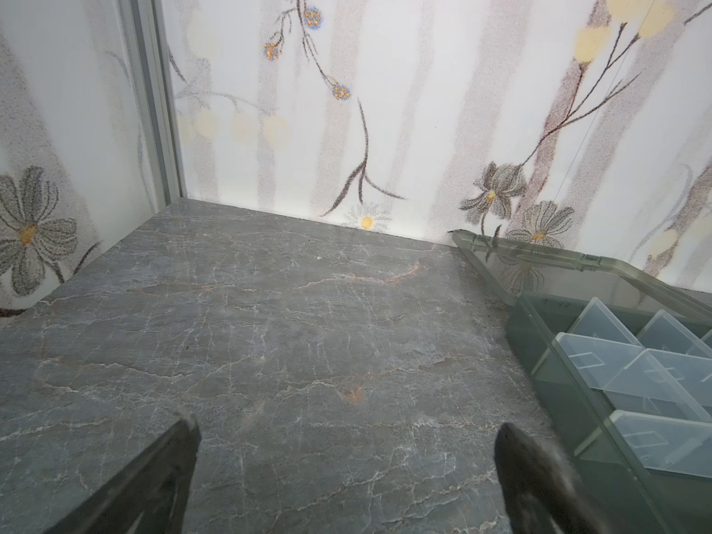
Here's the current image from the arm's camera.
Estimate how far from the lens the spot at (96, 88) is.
around 31.9 centimetres
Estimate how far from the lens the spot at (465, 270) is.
around 42.0 centimetres
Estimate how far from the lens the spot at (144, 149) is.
around 40.2 centimetres
